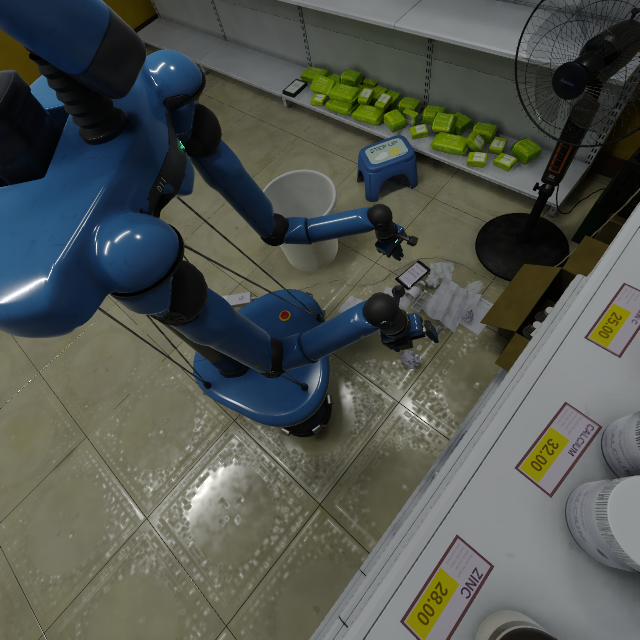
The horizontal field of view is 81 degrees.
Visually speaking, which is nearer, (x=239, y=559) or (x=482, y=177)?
(x=239, y=559)

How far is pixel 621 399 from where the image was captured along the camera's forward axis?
40.3 cm

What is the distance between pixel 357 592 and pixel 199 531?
0.970 m

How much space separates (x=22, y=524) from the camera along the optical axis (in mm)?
1587

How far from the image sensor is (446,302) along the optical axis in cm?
169.6

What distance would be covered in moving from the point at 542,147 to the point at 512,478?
6.657 ft

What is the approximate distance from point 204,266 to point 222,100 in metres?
1.479

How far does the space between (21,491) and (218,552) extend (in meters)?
0.970

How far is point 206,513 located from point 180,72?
57.52 inches

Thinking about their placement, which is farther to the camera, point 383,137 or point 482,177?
point 383,137

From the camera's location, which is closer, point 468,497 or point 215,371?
point 468,497

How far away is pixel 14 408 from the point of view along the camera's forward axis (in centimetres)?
185.5

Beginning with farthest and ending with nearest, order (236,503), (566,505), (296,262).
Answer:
1. (296,262)
2. (236,503)
3. (566,505)

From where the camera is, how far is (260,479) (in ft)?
4.931

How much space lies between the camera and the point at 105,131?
583mm

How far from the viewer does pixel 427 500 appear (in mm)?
751

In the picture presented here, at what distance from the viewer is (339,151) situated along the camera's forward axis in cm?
228.5

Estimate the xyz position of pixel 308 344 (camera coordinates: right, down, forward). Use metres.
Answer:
(-0.027, 0.058, 0.887)

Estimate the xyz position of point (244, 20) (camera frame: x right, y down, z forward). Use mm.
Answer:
(-526, -2085, 2620)

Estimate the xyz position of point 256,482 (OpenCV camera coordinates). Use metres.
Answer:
(-0.253, 0.648, 1.500)

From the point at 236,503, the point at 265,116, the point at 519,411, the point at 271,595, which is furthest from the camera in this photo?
the point at 265,116

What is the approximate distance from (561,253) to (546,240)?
8.7 centimetres

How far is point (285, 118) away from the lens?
2521 mm
